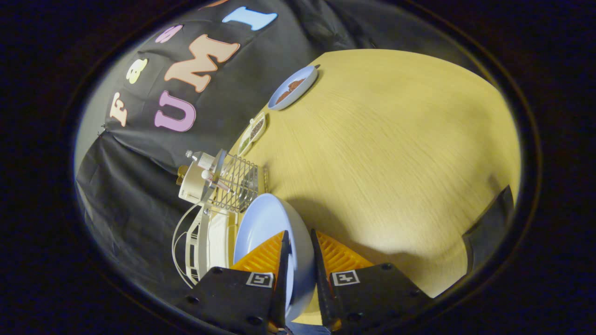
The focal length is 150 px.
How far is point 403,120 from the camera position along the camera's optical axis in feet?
0.42

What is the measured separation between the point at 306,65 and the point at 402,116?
69.1cm

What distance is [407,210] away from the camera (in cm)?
9.9

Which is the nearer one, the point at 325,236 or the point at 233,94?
the point at 325,236

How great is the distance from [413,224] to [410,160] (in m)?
0.07

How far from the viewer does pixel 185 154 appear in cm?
83.3

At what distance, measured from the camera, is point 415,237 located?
83mm

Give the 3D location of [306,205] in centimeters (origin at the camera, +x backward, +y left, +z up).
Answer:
(-18.7, -0.4, -4.6)

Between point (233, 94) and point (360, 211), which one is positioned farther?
point (233, 94)

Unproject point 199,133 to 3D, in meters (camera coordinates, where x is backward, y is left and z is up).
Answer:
(-0.770, 0.660, 0.288)

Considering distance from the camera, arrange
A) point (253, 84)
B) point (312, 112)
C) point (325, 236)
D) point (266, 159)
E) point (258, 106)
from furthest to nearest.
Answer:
point (258, 106) > point (253, 84) > point (266, 159) > point (312, 112) > point (325, 236)

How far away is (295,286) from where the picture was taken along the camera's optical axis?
0.227 feet

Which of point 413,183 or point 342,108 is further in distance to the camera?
point 342,108

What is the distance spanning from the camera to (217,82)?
561 millimetres

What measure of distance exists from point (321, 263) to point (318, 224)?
7.6cm

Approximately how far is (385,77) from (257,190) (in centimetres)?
30.2

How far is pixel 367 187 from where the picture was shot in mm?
137

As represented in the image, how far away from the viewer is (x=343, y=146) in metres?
0.18

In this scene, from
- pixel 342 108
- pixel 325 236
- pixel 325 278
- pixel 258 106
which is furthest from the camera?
pixel 258 106

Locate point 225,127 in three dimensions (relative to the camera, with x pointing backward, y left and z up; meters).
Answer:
(-0.798, 0.470, 0.321)

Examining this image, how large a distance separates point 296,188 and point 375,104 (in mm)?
172

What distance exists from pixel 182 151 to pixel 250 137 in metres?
0.76

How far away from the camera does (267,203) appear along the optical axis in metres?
0.20
